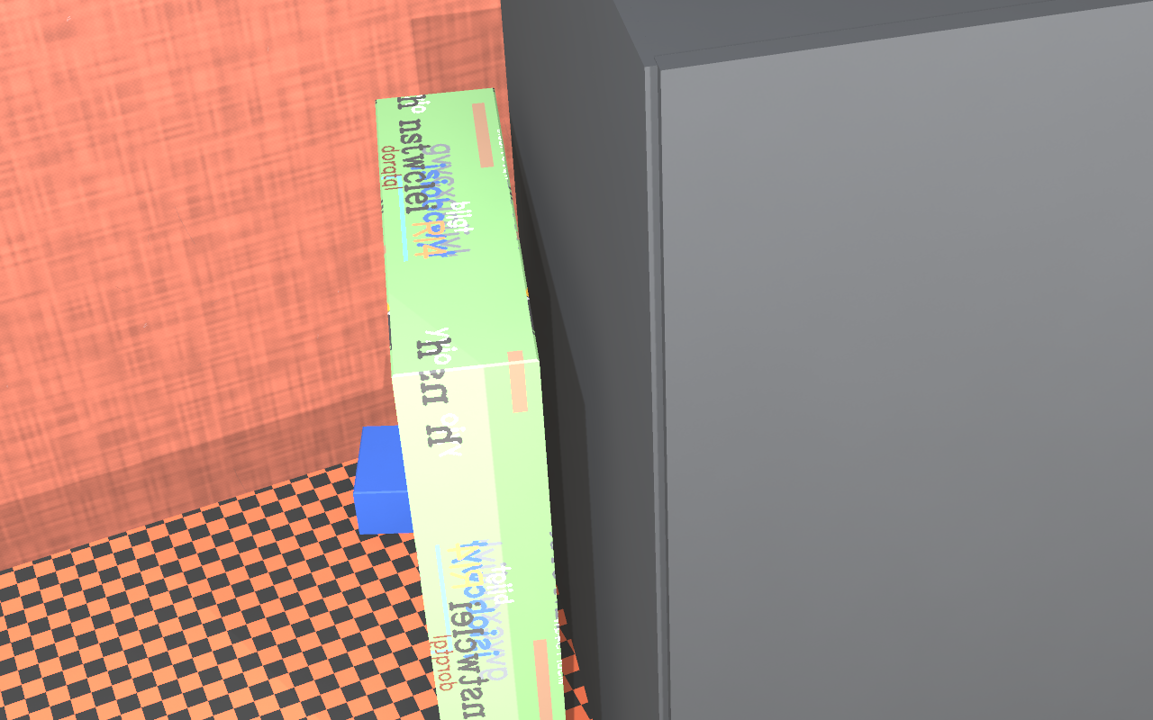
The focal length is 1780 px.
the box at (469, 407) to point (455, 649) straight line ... 129 millimeters
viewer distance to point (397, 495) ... 964 millimeters
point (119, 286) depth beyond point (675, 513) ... 616 millimeters
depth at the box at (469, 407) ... 646 millimeters
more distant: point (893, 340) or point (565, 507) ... point (565, 507)
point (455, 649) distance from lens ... 725 millimeters
